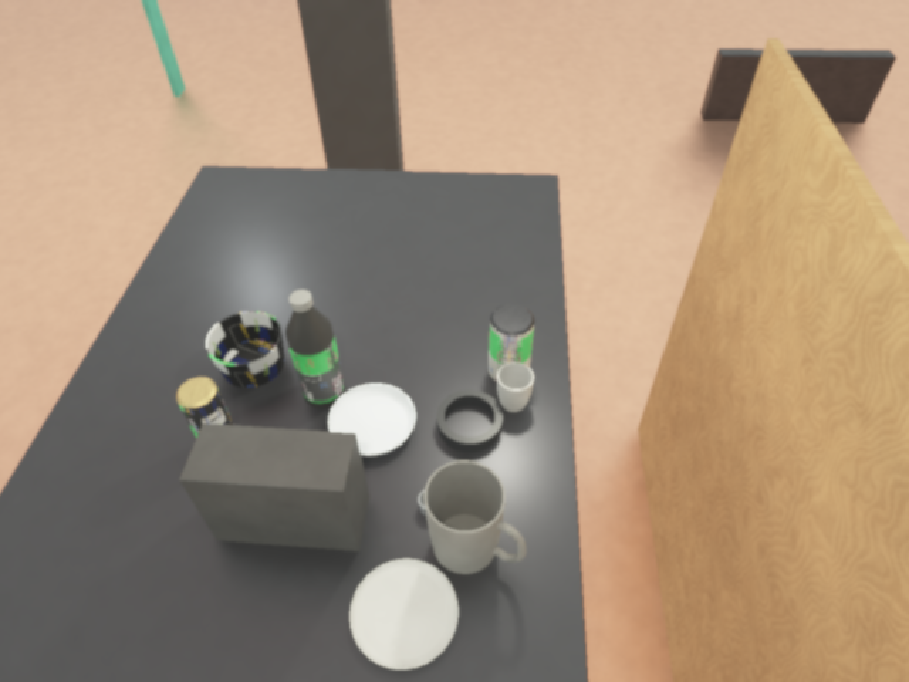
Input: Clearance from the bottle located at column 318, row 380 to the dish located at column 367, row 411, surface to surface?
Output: Approx. 0.8 cm.
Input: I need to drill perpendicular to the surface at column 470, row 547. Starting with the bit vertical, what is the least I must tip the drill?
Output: Approx. 88°.
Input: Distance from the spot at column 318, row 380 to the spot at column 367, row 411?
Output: Approx. 9.2 cm.
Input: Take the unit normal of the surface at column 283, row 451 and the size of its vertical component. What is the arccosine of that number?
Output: Approx. 0°.
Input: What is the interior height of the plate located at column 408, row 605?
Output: Approx. 0.7 cm.
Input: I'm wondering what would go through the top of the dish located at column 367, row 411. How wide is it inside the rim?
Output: Approx. 12.7 cm.
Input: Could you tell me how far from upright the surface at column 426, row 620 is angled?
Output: Approx. 90°.
